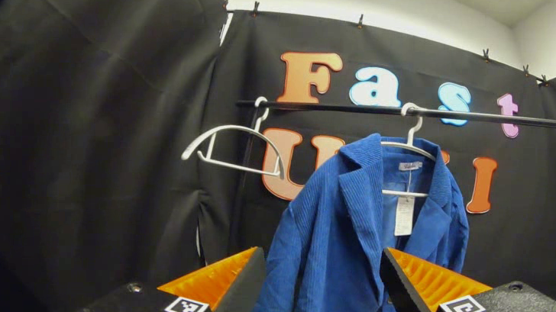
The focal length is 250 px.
(1) Is the distance from the camera to the spot at pixel (427, 172) smaller than the distance from the camera to the spot at pixel (218, 103)?
[A] No [B] Yes
Solution: B
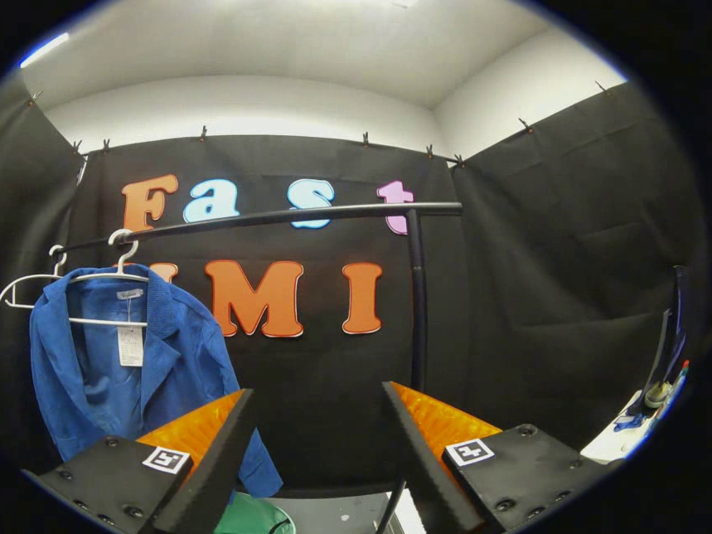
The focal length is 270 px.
(2) Is the distance from the camera to the spot at pixel (409, 370) smaller than the distance from the camera to the spot at pixel (191, 362)?
[A] No [B] Yes
Solution: A
